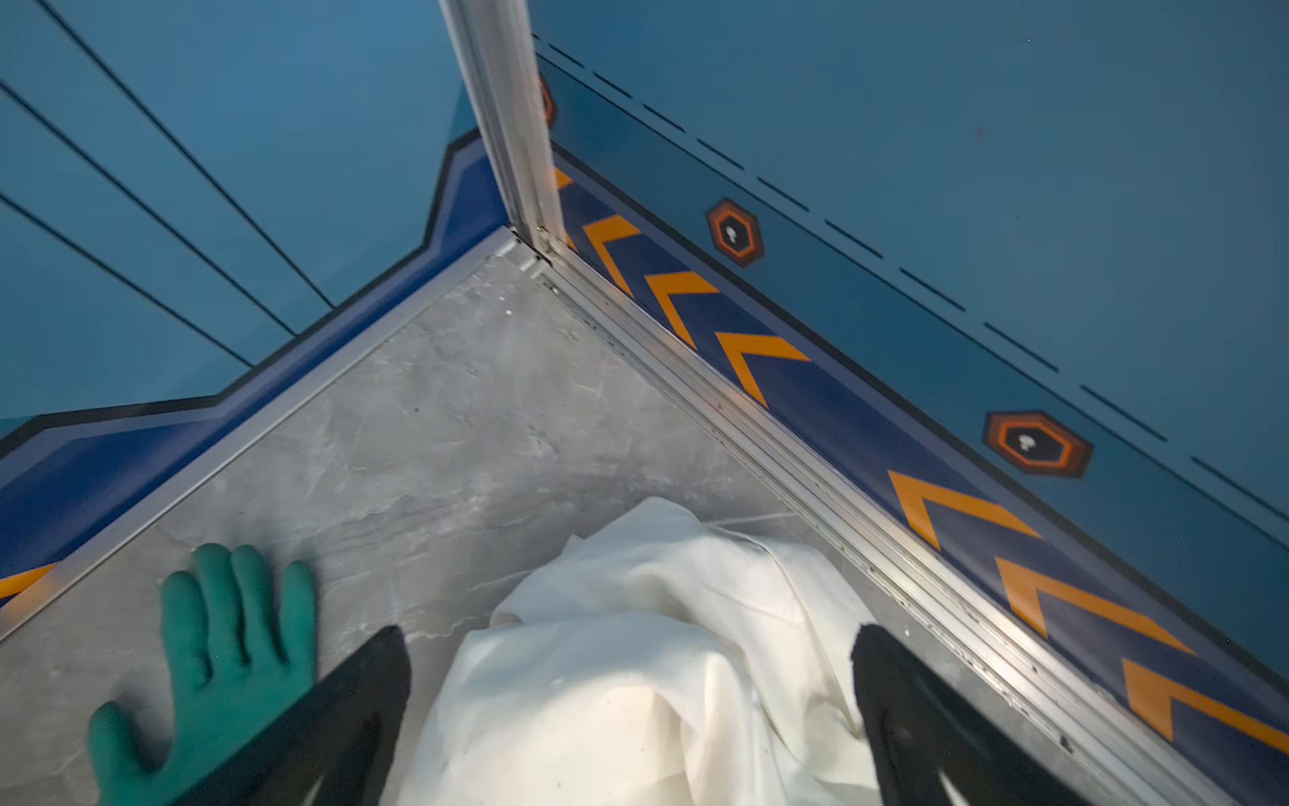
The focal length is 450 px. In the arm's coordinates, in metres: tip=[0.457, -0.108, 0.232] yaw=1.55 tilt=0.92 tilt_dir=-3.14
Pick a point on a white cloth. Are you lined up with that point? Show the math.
White cloth: at (651, 678)
Where the gripper would land, going straight down: (633, 636)
Offset right in the image: about 0.006 m
Offset up in the image: about -0.013 m
Image right, in the arm's axes = (cos(yaw), sin(yaw)) = (cos(1.55), sin(1.55)) = (0.021, 1.000)
Image up, in the arm's axes = (-sin(yaw), cos(yaw)) = (-1.000, 0.021)
Move = offset right * image right + offset up * image up = 0.006 * (0.021, 1.000) + (-0.013) * (-1.000, 0.021) = (0.013, 0.006) m
New position = tip + move = (0.457, -0.108) + (0.013, 0.006) = (0.470, -0.102) m
Distance to move = sqrt(0.013^2 + 0.006^2) = 0.014 m
Lined up (within 0.02 m)? 0.014 < 0.02, so yes
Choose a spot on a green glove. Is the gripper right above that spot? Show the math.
Green glove: at (239, 676)
Where the gripper would land, going straight down: (633, 636)
Offset right in the image: about -0.238 m
Offset up in the image: about -0.020 m
Image right, in the arm's axes = (cos(yaw), sin(yaw)) = (cos(1.55), sin(1.55)) = (0.021, 1.000)
Image up, in the arm's axes = (-sin(yaw), cos(yaw)) = (-1.000, 0.021)
Move = offset right * image right + offset up * image up = -0.238 * (0.021, 1.000) + (-0.020) * (-1.000, 0.021) = (0.015, -0.238) m
New position = tip + move = (0.457, -0.108) + (0.015, -0.238) = (0.472, -0.346) m
Distance to move = sqrt(0.015^2 + (-0.238)^2) = 0.238 m
Lined up (within 0.02 m)? 0.238 >= 0.02, so no
